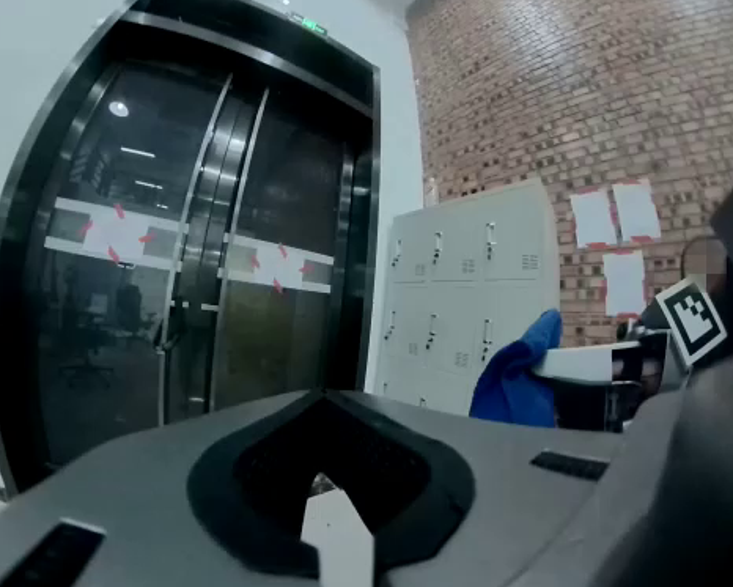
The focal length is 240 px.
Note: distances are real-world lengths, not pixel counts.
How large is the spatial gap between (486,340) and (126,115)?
1.966 meters

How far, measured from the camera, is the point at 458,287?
1151 mm

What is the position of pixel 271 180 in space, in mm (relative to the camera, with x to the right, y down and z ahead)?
(-515, -626, 1146)

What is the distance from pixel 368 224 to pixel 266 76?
1126 millimetres

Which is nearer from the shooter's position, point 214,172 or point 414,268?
point 214,172

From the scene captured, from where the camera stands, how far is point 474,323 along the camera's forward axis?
1076 millimetres

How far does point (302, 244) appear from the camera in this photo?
1309 millimetres

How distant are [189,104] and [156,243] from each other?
0.750 meters

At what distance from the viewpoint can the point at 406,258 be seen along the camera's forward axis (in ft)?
4.623

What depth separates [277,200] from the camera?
3.885 feet

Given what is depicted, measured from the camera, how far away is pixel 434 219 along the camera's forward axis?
1279 mm

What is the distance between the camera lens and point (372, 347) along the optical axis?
1.440 meters

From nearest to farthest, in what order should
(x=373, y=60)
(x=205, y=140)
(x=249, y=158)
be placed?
(x=205, y=140), (x=249, y=158), (x=373, y=60)

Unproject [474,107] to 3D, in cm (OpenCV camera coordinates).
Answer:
(90.2, -141.5, 149.8)

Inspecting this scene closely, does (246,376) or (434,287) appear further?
(434,287)

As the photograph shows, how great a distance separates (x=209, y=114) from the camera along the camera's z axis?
2.782 feet

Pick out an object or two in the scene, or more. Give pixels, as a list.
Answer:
- papers [633, 211]

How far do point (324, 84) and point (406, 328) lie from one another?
5.364 ft
